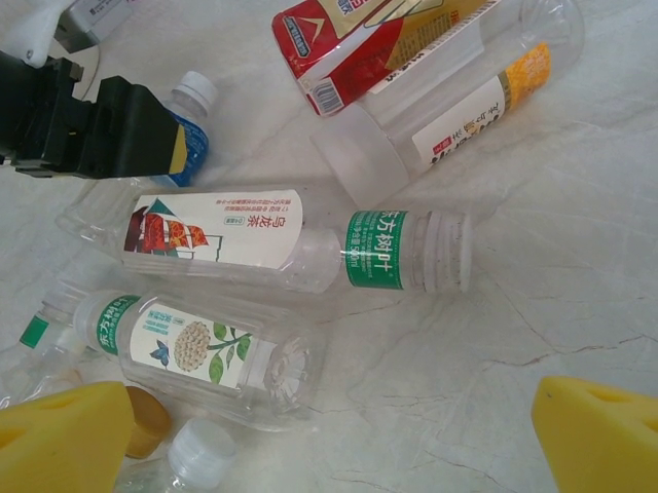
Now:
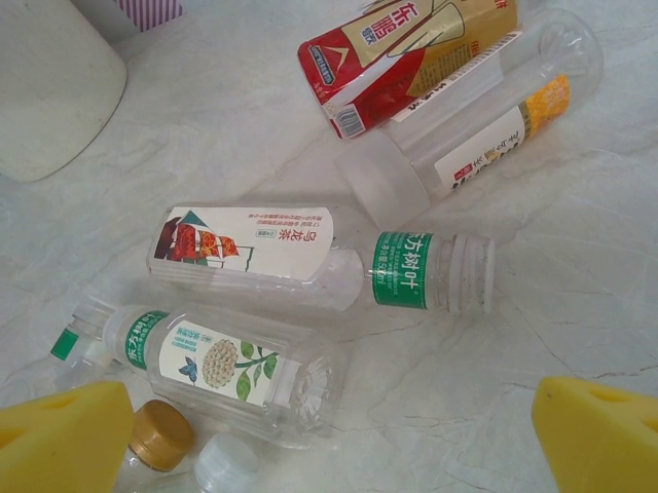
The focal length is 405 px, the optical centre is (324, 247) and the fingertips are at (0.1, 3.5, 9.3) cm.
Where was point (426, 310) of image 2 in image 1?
[402, 291]
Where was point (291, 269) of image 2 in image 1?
[262, 257]
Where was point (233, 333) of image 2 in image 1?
[205, 314]
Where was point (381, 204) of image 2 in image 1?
[359, 182]
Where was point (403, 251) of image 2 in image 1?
[376, 232]
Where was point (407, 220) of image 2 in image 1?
[385, 197]
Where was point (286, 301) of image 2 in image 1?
[260, 288]
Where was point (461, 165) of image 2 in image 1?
[439, 139]
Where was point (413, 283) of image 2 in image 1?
[387, 266]
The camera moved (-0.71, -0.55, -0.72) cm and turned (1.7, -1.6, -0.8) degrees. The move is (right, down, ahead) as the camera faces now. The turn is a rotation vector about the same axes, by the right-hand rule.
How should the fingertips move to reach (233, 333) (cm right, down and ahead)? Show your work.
Same point in image 1: (205, 314)
Lens distortion: small
Without the rotation = (205, 314) rotated by (-1.7, 1.6, 0.8) degrees = (216, 324)
Parallax in x = 216 - 233 = -17 px
Pixels from centre = 216 - 324 = -108 px
Depth = (focal length * move right - pixels from centre * move ahead) / parallax = (405 * (-0.71) - (-108) * (-0.72)) / (-17) = (-287.55 - 77.76) / (-17) = -365.31 / (-17) = 21.5 cm
Right of the camera = (x - centre x) * depth / focal length = (233 - 324) * 21.5 / 405 = -4.8 cm
Down from the camera = (y - centre y) * depth / focal length = (333 - 247) * 21.5 / 405 = 4.6 cm
Offset = (right, down, depth) - fingertips = (-4.8, 4.6, 21.5) - (0.1, 3.5, 9.3) = (-4.9, 1.1, 12.2) cm
Is that point where the fingertips would close? no
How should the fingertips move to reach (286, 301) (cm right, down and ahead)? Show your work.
Same point in image 1: (260, 288)
Lens distortion: small
Without the rotation = (260, 288) rotated by (-1.7, 1.6, 0.8) degrees = (271, 299)
Parallax in x = 271 - 286 = -15 px
Pixels from centre = 271 - 324 = -53 px
Depth = (focal length * move right - pixels from centre * move ahead) / parallax = (405 * (-0.71) - (-53) * (-0.72)) / (-15) = (-287.55 - 38.16) / (-15) = -325.71 / (-15) = 21.7 cm
Right of the camera = (x - centre x) * depth / focal length = (286 - 324) * 21.7 / 405 = -2.0 cm
Down from the camera = (y - centre y) * depth / focal length = (301 - 247) * 21.7 / 405 = 2.9 cm
Offset = (right, down, depth) - fingertips = (-2.0, 2.9, 21.7) - (0.1, 3.5, 9.3) = (-2.1, -0.6, 12.4) cm
Is that point where the fingertips would close? no
